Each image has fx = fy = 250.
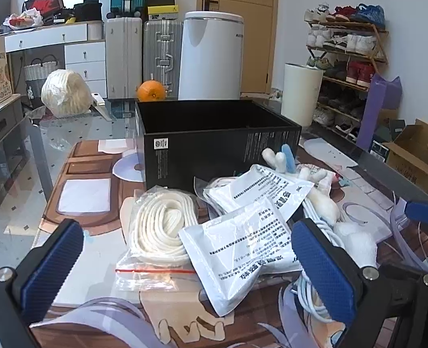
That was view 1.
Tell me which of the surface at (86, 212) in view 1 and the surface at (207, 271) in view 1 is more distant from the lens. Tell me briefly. The surface at (86, 212) in view 1, by depth.
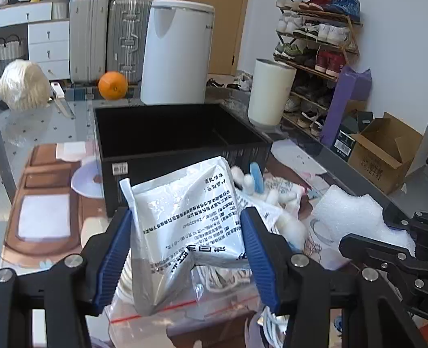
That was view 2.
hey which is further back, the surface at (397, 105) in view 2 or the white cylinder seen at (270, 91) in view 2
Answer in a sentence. The surface at (397, 105) in view 2 is farther.
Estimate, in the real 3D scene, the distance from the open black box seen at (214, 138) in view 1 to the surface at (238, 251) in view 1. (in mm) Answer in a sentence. The distance is about 112 mm.
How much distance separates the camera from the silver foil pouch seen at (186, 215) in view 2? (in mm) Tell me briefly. About 130 mm from the camera.
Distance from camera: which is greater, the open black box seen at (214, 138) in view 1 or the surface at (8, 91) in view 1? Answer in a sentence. The more distant is the surface at (8, 91) in view 1.
